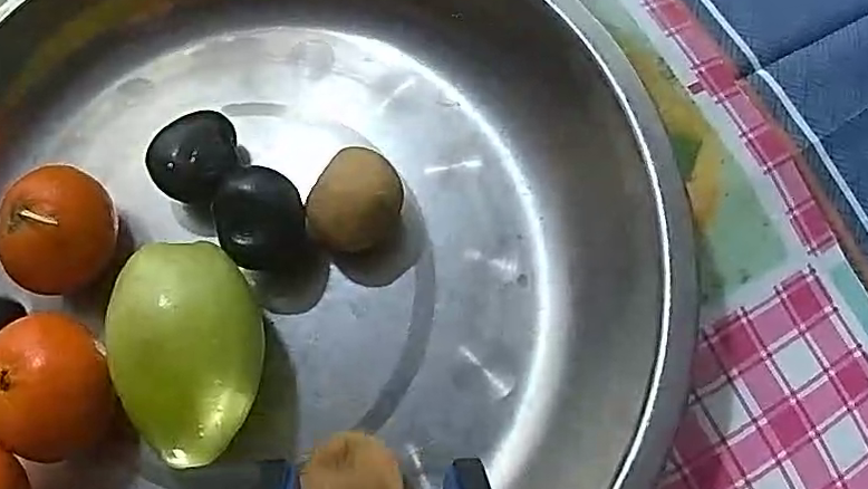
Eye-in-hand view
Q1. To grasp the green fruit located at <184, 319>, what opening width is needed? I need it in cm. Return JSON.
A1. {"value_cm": 3.6}

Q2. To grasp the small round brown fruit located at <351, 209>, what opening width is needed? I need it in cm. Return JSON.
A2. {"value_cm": 2.3}

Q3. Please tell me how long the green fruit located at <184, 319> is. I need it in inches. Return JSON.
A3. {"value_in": 2.0}

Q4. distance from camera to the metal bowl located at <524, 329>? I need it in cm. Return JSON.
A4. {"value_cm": 16.8}

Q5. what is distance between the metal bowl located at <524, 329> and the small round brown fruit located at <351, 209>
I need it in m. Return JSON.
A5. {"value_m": 0.052}

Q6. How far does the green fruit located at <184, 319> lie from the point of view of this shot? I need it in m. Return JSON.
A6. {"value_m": 0.146}

